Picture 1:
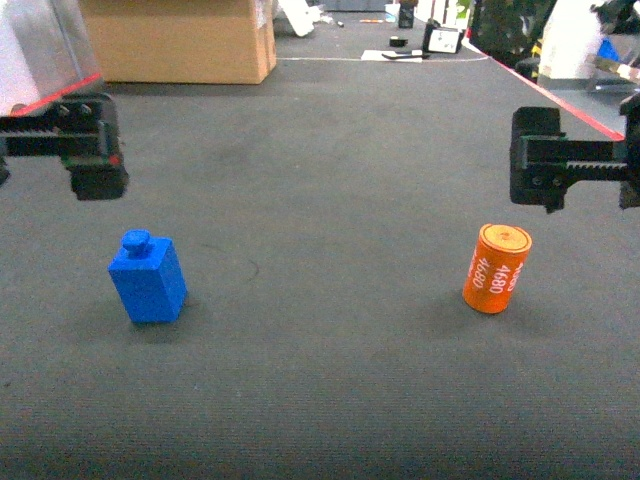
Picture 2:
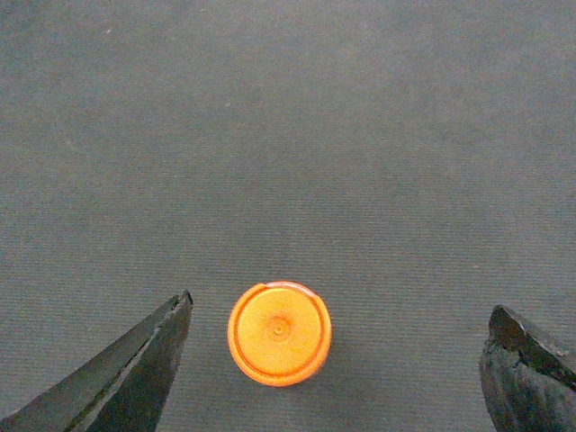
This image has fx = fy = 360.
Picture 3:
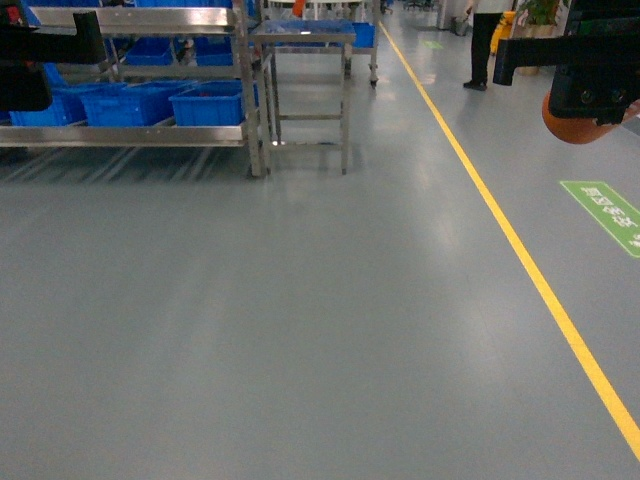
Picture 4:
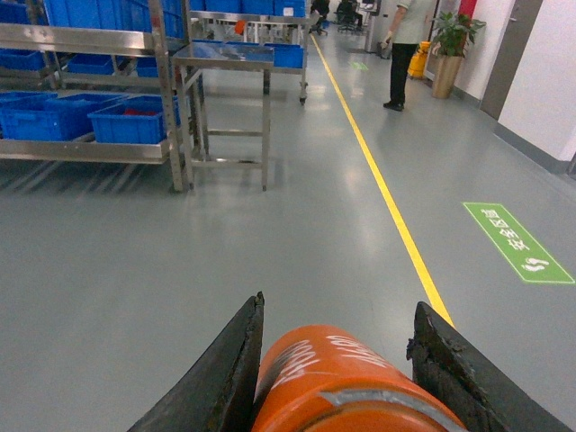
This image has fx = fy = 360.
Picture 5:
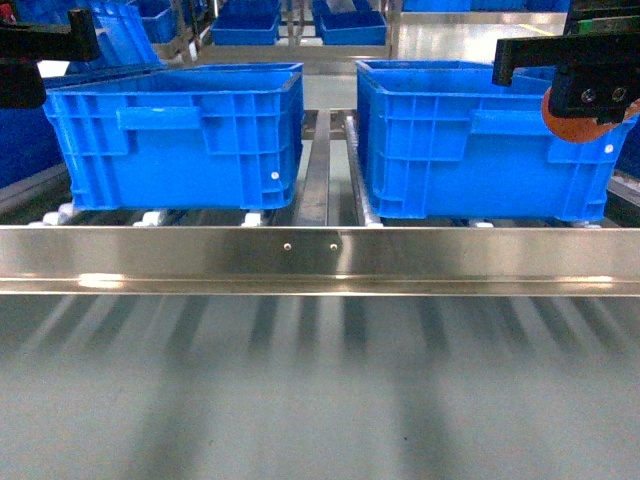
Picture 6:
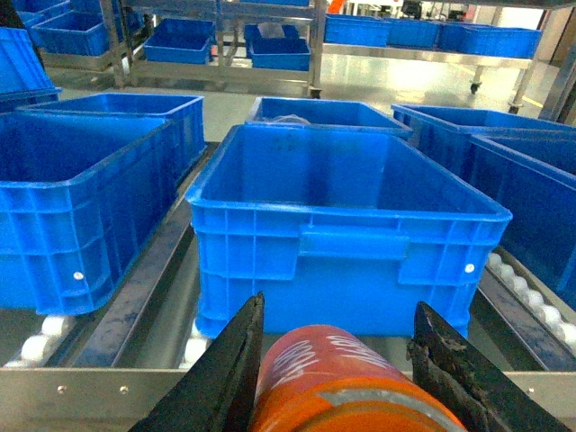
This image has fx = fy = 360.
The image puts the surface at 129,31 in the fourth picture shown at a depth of 163.2 cm.
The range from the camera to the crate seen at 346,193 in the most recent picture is 76.5 cm.
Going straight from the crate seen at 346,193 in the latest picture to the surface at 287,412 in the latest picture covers 71.3 cm.
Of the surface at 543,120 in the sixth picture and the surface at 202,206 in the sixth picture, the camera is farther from the surface at 543,120 in the sixth picture.
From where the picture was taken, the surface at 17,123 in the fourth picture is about 191.6 cm away.
